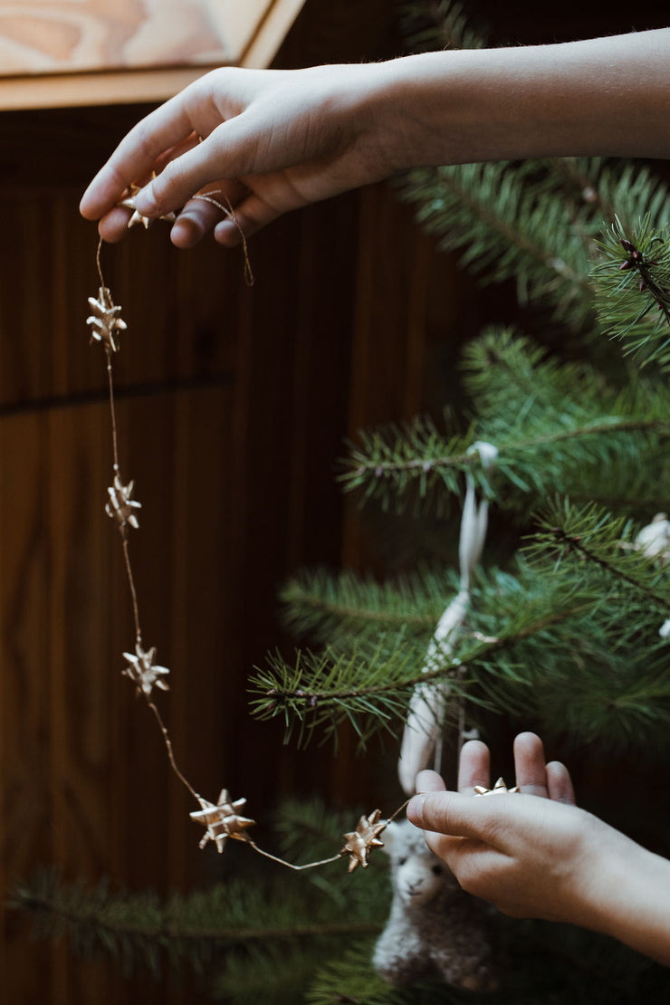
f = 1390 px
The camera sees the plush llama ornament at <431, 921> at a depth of 73 cm.
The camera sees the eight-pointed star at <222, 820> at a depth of 66 cm.
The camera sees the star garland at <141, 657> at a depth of 70 cm.
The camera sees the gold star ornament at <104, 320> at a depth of 67 cm.
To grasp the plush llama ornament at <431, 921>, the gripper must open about 6 cm.
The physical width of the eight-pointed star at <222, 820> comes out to 3 cm.
